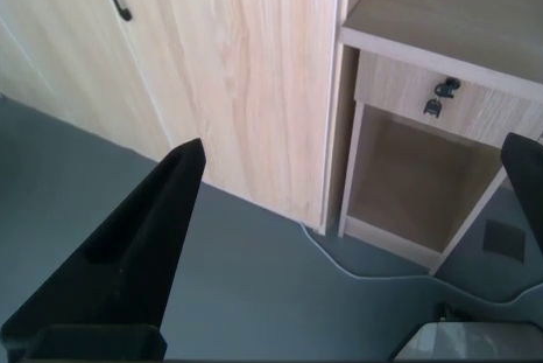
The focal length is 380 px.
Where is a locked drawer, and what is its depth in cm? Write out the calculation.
Pixel: (453, 105)
Endpoints: (358, 73), (540, 133)
Apparent size = sqrt((540 - 358)^2 + (133 - 73)^2) = 192 px
True size ≈ 29.1 cm
Distance = focal length * true size / apparent size = 380 * 29.1 / 192 = 57.6 cm
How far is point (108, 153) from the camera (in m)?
1.30
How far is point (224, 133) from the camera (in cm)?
88.5
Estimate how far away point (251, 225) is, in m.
1.16
